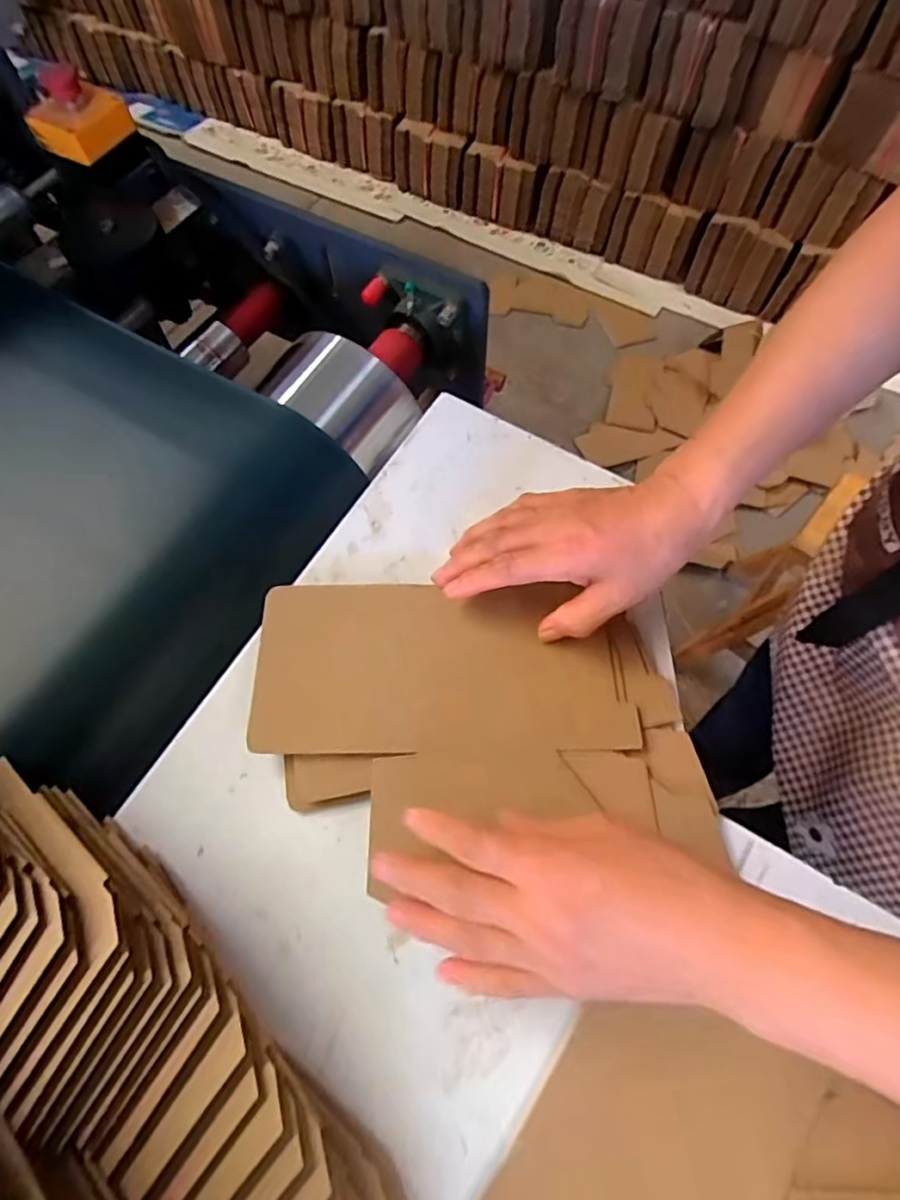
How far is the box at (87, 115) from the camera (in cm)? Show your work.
Edges: (39, 74), (136, 132)
True size ≈ 11.0 cm
Apparent size = sqrt((136 - 39)^2 + (132 - 74)^2) = 113 px
Focal length ≈ 600 px
Distance from the camera = focal length * true size / apparent size = 600 * 11.0 / 113 = 58.4 cm
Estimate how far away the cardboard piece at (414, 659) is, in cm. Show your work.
Edges: (256, 672), (616, 672)
True size ≈ 24.0 cm
Apparent size = 616 - 256 = 360 px
Distance from the camera = focal length * true size / apparent size = 600 * 24.0 / 360 = 40.0 cm
